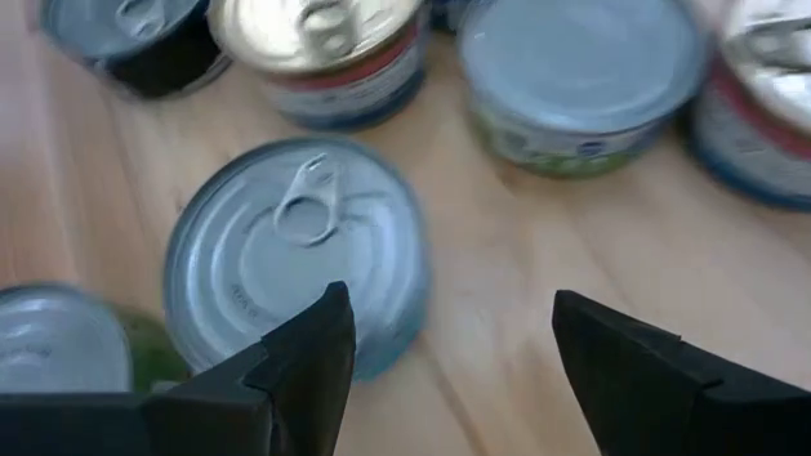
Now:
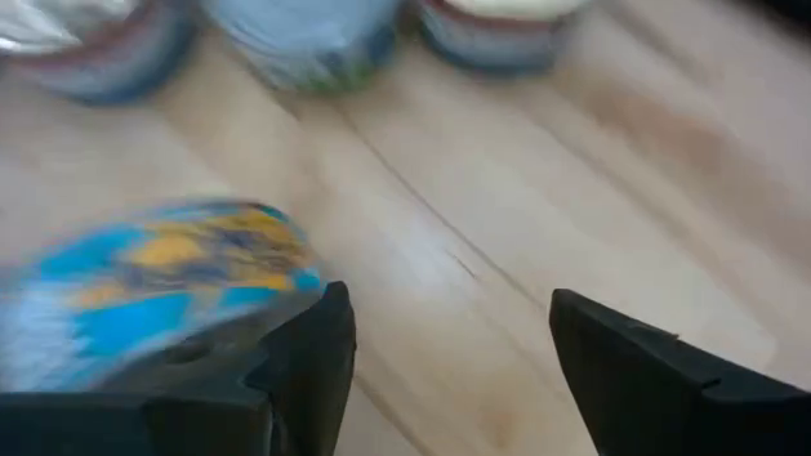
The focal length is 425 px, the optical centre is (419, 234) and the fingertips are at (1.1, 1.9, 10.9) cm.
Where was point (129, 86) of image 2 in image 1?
[344, 116]
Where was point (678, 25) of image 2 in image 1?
out of view
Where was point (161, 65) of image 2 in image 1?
[384, 101]
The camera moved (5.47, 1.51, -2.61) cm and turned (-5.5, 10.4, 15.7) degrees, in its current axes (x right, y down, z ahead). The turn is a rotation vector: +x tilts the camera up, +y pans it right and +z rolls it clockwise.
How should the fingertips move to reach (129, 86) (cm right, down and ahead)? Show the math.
Match in image 1: (344, 116)
Lens distortion: small
With the camera's turn undone = (344, 116) rotated by (5.5, -10.4, -15.7) degrees = (220, 101)
Parallax in x = 220 − 129 = 91 px
Pixels from centre = 220 − 419 = -199 px
Depth = (focal length × move right − pixels from centre × move ahead) ÷ parallax = (425 × 5.47 − (-199) × (-2.61)) ÷ 91 = (2324.75 − 519.39) ÷ 91 = 1805.36 ÷ 91 = 19.8 cm
Right of the camera ≈ -13.7 cm
Down from the camera ≈ -7.0 cm
From the fingertips = (right, down, depth) − fingertips = (-13.7, -7.0, 19.8) − (1.1, 1.9, 10.9) = (-14.8, -8.9, 8.9) cm
Is that point where the fingertips would close? no
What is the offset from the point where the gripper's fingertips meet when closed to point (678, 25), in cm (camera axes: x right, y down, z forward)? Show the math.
Match in image 1: out of view, so can't triangulate
Depth by eye ≈ 19.6 cm
Right of the camera ≈ 12.1 cm
Down from the camera ≈ -9.8 cm
From the fingertips = (right, down, depth) − fingertips = (12.1, -9.8, 19.6) − (1.1, 1.9, 10.9) = (11.0, -11.7, 8.7) cm
Is that point where the fingertips would close? no
